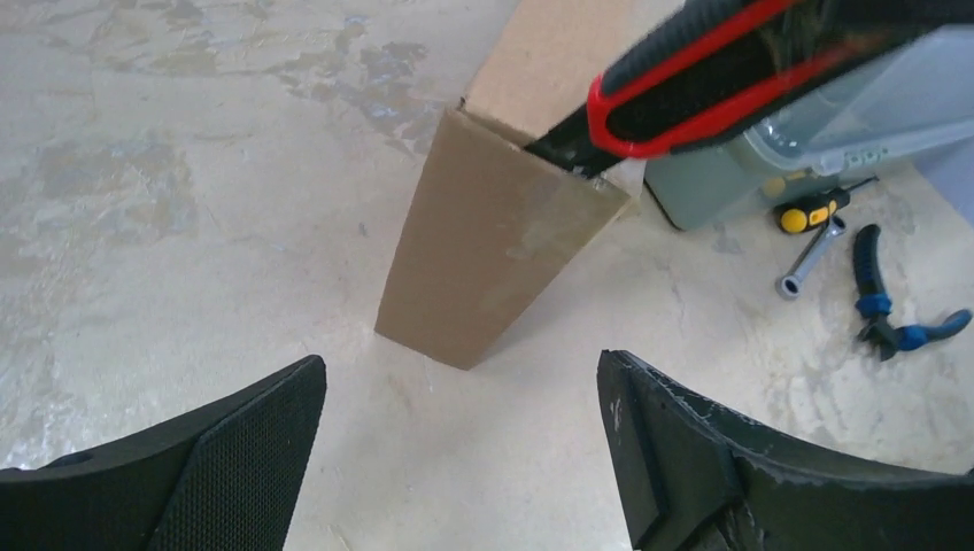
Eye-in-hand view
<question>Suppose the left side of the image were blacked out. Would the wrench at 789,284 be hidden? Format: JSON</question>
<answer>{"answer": "no"}</answer>
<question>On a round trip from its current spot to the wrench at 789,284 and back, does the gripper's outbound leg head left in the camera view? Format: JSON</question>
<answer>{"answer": "no"}</answer>
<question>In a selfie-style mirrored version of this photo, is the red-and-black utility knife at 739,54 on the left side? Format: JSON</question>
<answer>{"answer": "yes"}</answer>
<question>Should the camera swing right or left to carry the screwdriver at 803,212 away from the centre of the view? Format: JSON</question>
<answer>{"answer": "left"}</answer>
